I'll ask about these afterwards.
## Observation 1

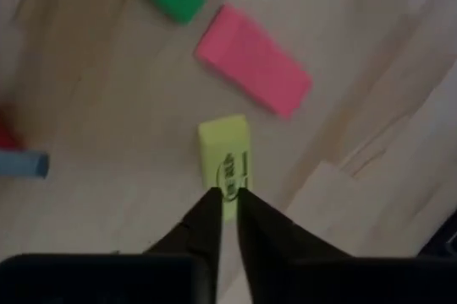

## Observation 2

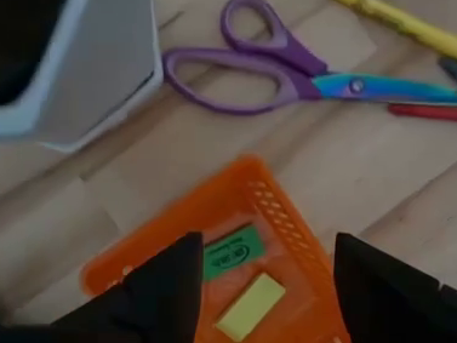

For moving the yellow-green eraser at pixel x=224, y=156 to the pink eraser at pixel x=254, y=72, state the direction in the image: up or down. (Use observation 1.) up
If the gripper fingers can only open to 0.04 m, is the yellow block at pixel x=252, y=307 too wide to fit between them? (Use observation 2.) No.
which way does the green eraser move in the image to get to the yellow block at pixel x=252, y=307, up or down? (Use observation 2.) down
